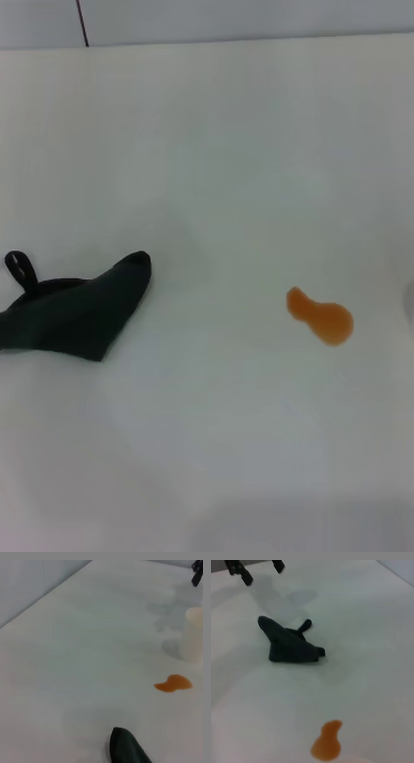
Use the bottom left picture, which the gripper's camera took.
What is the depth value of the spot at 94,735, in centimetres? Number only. 34.8
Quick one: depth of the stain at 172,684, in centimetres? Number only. 43.9
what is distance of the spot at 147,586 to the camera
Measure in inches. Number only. 28.3
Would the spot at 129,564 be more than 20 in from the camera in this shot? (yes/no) yes
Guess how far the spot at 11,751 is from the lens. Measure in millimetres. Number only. 319
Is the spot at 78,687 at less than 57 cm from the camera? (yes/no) yes
